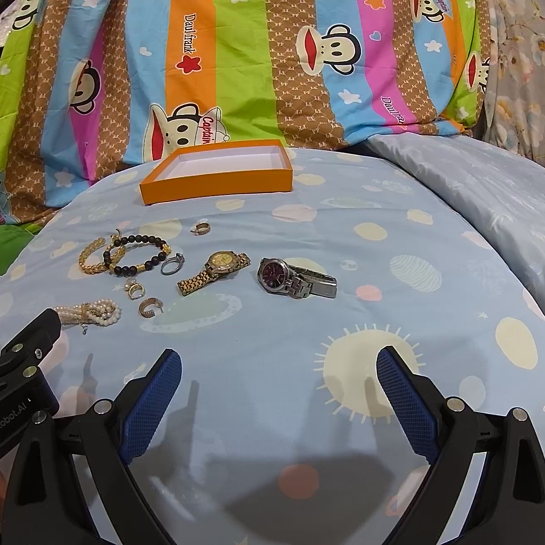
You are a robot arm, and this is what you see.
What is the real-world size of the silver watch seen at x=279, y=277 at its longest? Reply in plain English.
Somewhere around 6 cm.
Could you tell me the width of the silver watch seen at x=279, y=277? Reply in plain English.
Close to 2 cm.
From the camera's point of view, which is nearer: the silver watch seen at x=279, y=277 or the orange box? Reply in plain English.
The silver watch, it seems.
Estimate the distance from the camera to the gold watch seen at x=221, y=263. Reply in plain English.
Estimated at 20 cm.
